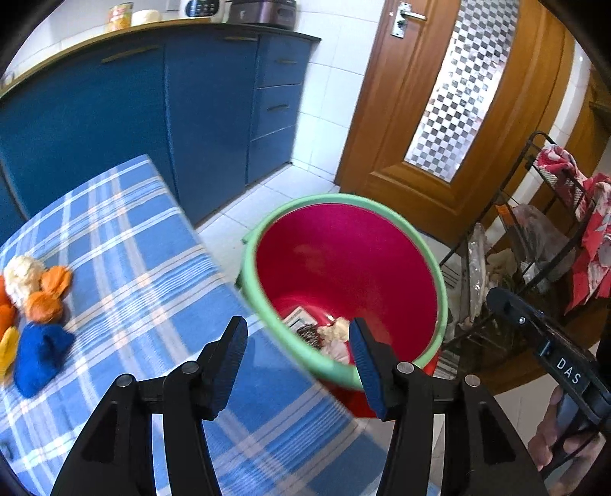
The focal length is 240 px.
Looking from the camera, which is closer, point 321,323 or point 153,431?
point 153,431

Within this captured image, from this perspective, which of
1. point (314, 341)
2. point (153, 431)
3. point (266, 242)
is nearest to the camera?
point (153, 431)

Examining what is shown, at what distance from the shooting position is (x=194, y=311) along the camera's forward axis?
0.531ft

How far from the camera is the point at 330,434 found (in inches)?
4.84

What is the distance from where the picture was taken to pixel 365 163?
39.45 inches

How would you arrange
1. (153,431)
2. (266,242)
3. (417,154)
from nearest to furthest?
1. (153,431)
2. (266,242)
3. (417,154)

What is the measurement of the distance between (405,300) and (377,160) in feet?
2.794

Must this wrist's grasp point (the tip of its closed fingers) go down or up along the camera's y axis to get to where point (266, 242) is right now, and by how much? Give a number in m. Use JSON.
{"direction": "up", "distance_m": 0.056}

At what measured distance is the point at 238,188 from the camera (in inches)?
40.46

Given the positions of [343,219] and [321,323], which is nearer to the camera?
[343,219]

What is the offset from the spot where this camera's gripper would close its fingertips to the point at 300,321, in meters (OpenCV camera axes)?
(0.001, 0.081, 0.304)

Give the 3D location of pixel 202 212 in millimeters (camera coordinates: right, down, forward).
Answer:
(-399, -197, 894)

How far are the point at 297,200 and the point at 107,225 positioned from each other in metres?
0.236

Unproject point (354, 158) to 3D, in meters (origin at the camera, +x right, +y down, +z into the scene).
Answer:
(0.251, -0.477, 1.009)

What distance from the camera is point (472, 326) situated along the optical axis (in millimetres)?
451

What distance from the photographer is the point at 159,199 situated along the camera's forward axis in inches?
9.11

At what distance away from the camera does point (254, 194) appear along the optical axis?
1114mm

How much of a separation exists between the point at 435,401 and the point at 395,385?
0.017m

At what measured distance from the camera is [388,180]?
1009 mm

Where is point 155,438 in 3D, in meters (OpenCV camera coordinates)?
(-0.095, 0.116, 0.098)

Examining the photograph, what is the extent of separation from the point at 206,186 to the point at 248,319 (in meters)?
0.805

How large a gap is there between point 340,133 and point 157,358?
122.7cm

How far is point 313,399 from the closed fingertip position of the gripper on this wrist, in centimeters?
5.9

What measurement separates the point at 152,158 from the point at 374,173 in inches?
36.27

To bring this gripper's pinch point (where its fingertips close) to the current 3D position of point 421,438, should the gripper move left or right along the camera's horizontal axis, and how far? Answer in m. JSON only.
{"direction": "right", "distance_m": 0.033}

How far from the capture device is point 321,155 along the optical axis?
122.1 centimetres

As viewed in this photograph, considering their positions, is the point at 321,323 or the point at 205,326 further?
the point at 321,323
